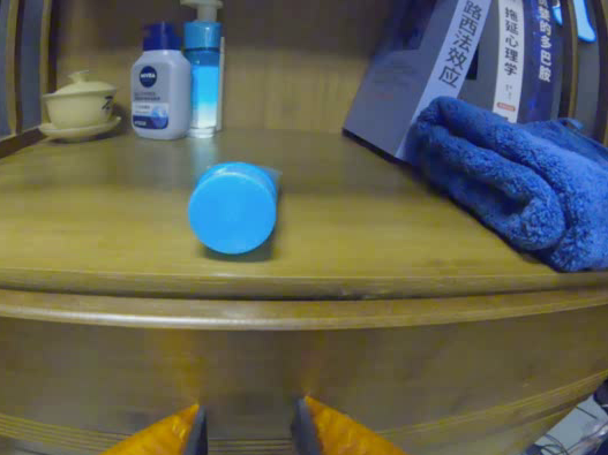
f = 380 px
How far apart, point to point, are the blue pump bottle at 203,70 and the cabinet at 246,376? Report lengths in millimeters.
335 mm
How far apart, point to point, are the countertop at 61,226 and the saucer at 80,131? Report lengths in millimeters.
227 mm
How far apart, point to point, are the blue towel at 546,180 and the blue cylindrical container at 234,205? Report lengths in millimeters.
145 mm
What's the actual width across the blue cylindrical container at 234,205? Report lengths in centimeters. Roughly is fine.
3 cm
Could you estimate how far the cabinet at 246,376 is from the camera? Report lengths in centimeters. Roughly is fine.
13 cm
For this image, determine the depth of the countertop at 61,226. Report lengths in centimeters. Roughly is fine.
15 cm
